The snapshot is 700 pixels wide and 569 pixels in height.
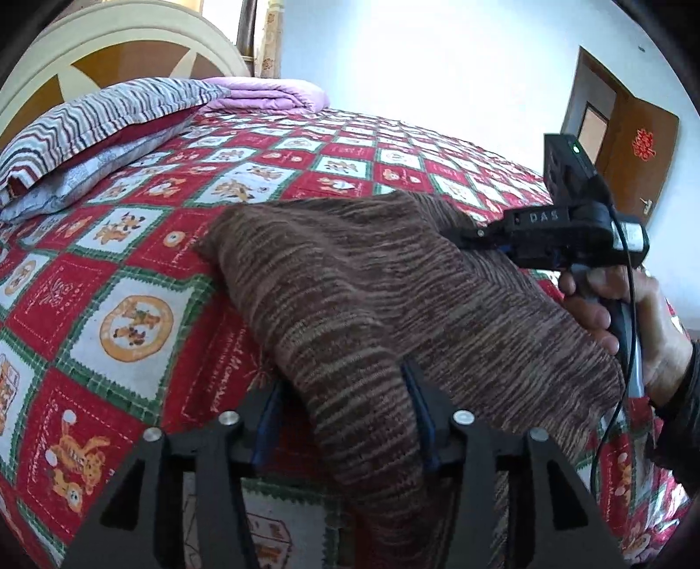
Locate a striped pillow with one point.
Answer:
(87, 122)

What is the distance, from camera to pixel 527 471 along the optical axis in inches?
1.92

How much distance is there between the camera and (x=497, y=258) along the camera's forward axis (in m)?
0.18

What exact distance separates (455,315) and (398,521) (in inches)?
4.10

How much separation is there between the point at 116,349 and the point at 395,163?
1.518ft

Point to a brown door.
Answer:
(631, 144)

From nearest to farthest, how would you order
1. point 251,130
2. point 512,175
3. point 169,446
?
point 169,446 → point 251,130 → point 512,175

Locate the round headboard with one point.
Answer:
(87,56)

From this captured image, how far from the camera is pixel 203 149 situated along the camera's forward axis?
0.40 metres

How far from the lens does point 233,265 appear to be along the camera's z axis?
0.12 metres

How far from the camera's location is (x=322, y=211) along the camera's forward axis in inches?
6.99

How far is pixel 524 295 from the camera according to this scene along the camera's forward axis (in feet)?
0.52

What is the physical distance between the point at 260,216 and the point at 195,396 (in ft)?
0.32

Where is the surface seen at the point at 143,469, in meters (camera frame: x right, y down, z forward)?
(-0.058, 0.052, 0.044)

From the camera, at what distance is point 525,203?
48.2cm

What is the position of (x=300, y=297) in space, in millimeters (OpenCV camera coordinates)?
(-19, 5, 102)

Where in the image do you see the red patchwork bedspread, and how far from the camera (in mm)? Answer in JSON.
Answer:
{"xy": [131, 272], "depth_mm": 142}

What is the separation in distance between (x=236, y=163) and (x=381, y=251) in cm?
28.9

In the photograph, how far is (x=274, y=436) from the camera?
7.8 centimetres

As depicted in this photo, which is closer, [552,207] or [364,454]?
[364,454]

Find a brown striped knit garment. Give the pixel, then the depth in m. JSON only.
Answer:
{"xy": [377, 280], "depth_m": 0.141}

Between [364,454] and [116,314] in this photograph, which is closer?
[364,454]

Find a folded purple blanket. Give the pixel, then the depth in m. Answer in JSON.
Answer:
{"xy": [267, 94], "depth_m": 0.739}
